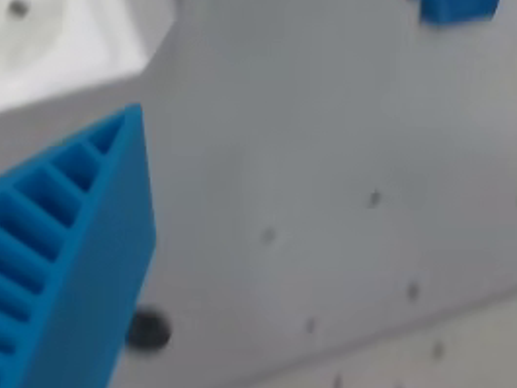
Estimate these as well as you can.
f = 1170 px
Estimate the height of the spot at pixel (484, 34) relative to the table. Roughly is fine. It's 0 centimetres up.
